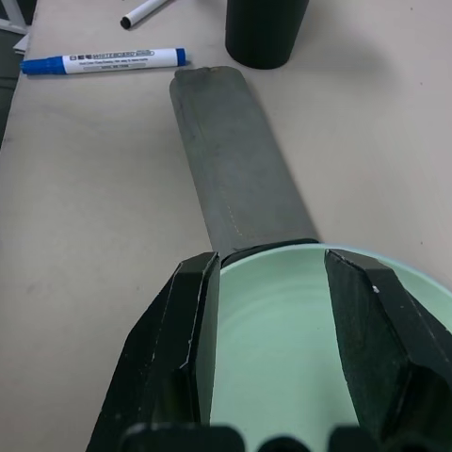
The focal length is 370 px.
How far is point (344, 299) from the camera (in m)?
0.091
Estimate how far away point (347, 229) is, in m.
0.214
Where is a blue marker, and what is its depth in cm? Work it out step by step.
Location: (104, 63)
Edges: (21, 68), (186, 56)
Span in pixels = √((186 - 21)² + (68 - 56)²) = 165 px
Actual span ≈ 11.3 cm
Depth = focal length · actual span / span in pixels = 370 · 11.3 / 165 = 25.3 cm
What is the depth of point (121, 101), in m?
0.249
